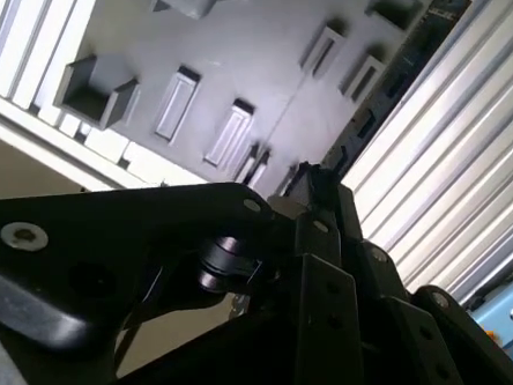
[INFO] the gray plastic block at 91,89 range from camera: 34.8 centimetres
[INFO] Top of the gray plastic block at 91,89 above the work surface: 4.7 centimetres
